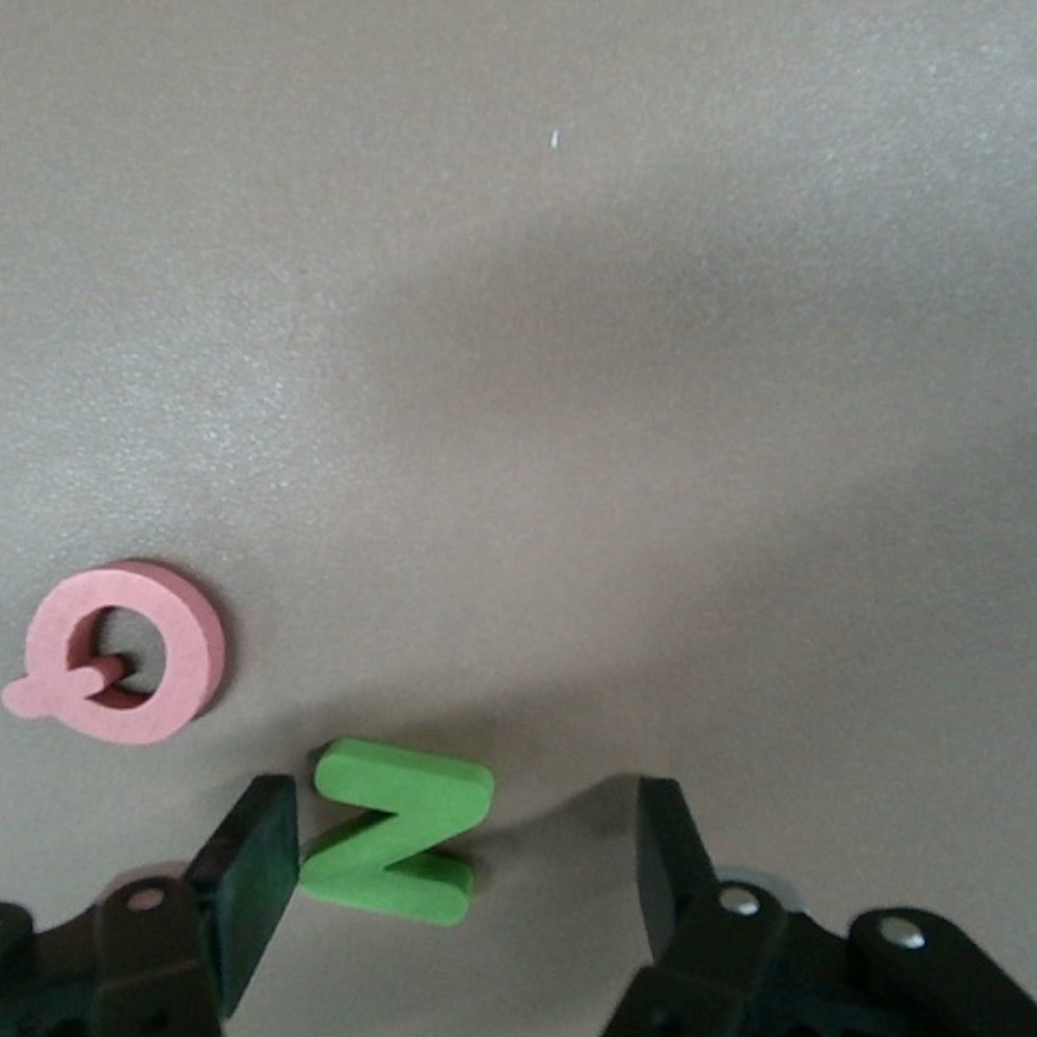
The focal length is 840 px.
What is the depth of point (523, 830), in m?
0.159
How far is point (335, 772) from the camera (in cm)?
14.8
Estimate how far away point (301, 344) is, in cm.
14.3
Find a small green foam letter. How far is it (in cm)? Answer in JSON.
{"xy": [376, 863], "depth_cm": 15.1}
